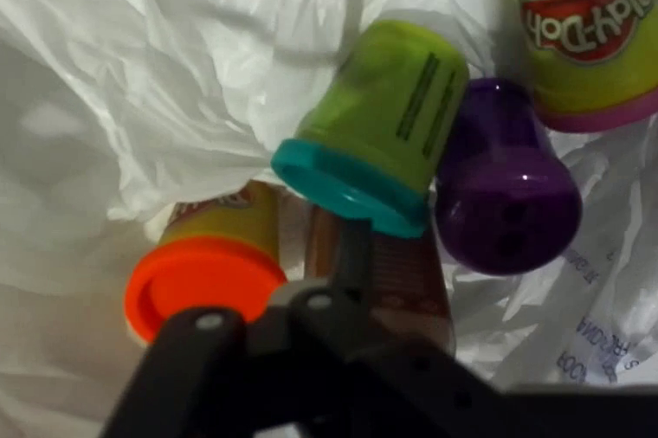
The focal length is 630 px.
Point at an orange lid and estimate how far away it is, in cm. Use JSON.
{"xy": [206, 277], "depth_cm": 19.7}
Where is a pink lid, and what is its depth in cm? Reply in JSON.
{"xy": [623, 112], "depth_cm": 18.7}
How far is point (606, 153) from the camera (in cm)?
21.9
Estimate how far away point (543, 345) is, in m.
0.233
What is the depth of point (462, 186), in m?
0.188
